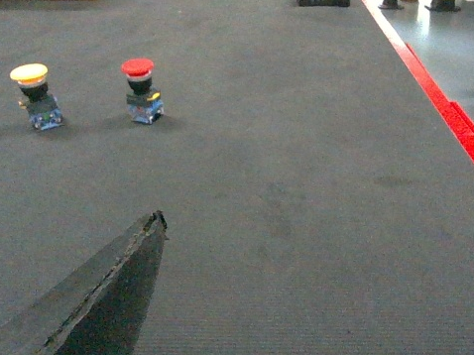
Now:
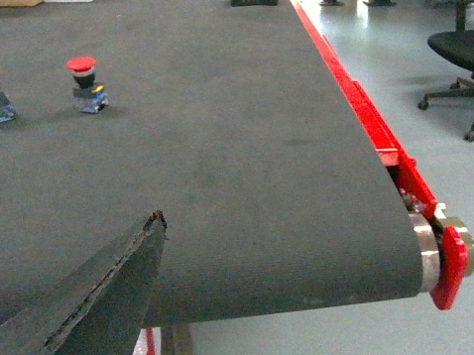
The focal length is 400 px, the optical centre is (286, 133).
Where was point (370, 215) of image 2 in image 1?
out of view
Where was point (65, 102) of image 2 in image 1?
[118, 109]
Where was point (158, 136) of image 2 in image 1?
[220, 159]
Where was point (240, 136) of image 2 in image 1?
[319, 166]
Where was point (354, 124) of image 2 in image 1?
[461, 160]
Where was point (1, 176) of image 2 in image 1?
[38, 198]
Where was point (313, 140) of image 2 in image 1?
[412, 179]
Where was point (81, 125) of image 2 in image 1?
[133, 138]
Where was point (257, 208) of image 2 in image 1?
[349, 276]
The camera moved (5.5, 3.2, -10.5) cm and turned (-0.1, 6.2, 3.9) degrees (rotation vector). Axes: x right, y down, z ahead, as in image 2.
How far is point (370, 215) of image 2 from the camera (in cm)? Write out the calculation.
In image 1: out of view, so can't triangulate
Depth ~ 42.9 cm
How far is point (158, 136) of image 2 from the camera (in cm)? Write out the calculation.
In image 1: (220, 159)
Lens distortion: small
Without the rotation = (220, 159) rotated by (0.1, -6.2, -3.9) degrees = (177, 165)
Shift in y = 165 - 136 = 29 px
Pixels from centre = 165 - 133 = 32 px
Depth = (focal length * move down - pixels from centre * move ahead) / shift = (400 * 3.2 - 32 * (-10.5)) / 29 = (1280 - (-336)) / 29 = 1616 / 29 = 55.7 cm
